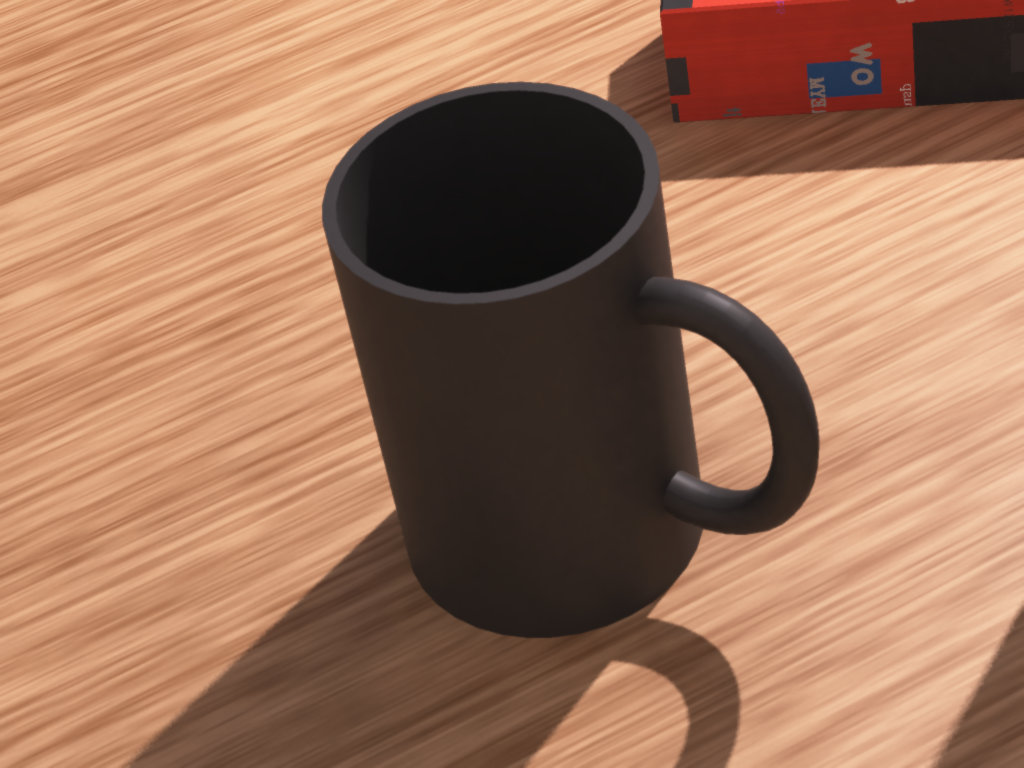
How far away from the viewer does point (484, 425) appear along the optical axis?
0.523 metres

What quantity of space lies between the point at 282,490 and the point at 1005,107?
223 mm

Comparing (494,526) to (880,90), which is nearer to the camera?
(494,526)

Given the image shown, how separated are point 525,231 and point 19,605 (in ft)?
0.495

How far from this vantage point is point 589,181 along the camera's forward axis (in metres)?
0.556

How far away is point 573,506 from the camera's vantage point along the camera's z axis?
54.1 centimetres

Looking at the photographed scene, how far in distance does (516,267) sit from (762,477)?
0.077 m

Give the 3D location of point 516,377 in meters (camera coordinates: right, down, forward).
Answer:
(0.001, -0.001, 0.512)

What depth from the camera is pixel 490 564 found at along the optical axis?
55.5 cm

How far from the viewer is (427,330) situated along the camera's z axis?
0.507 meters

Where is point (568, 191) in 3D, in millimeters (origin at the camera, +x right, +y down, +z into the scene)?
(13, -43, 562)

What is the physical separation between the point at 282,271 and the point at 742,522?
17.9 centimetres

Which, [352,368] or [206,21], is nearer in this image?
[352,368]

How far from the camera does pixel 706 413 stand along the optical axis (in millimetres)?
613

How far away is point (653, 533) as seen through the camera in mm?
560

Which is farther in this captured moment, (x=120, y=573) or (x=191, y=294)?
(x=191, y=294)

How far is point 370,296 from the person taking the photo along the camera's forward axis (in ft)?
1.675
